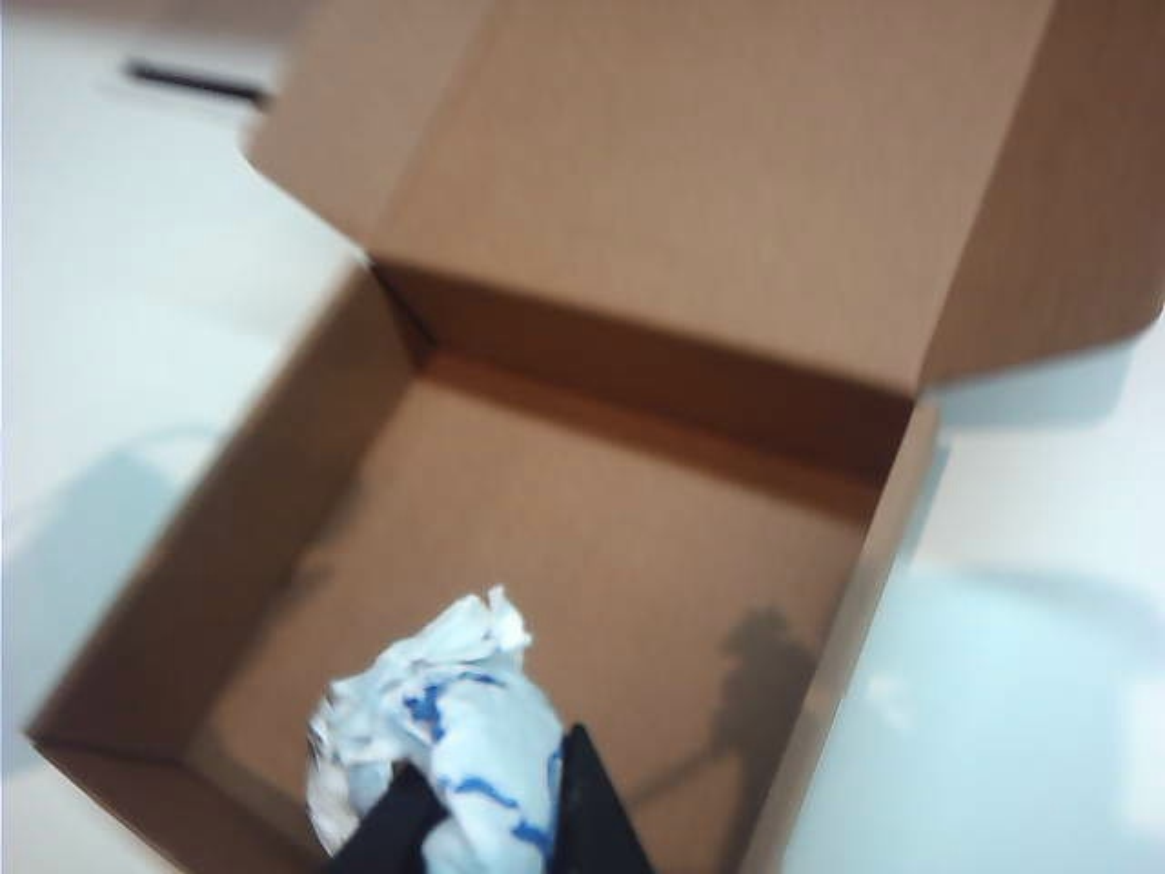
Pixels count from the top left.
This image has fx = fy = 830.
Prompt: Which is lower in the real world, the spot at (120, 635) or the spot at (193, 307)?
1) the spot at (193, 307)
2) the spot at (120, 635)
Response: 1

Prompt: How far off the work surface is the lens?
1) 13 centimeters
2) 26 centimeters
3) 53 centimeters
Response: 2

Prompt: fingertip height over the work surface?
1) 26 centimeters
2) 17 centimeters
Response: 2

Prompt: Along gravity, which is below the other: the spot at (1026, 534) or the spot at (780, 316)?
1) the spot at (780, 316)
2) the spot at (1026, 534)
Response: 2

